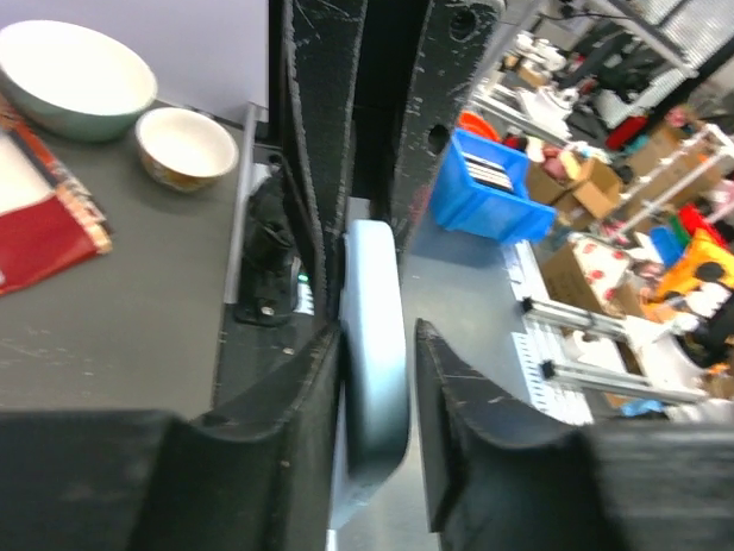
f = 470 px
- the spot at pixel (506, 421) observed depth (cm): 7.2
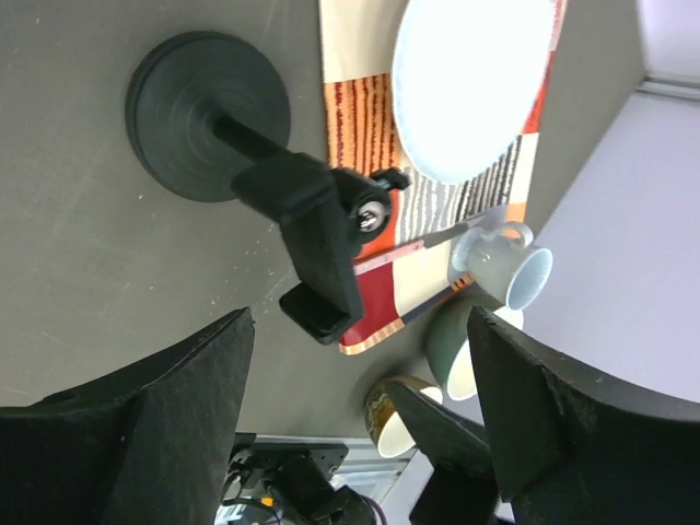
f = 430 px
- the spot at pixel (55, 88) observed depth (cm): 23.6
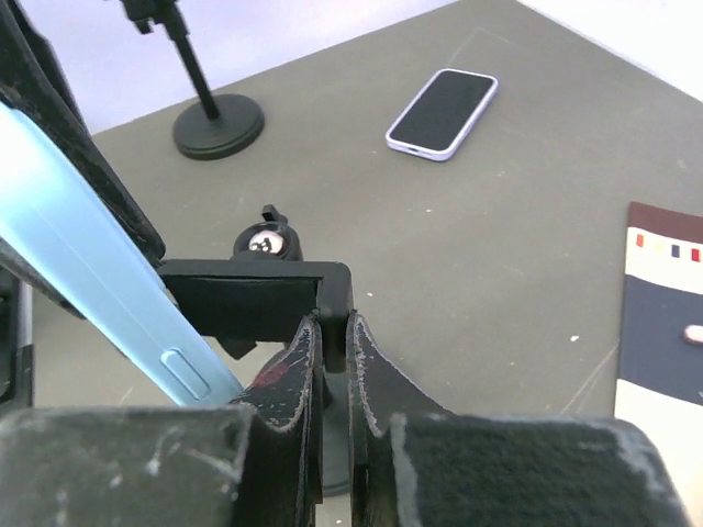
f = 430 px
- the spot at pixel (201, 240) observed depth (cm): 42.6
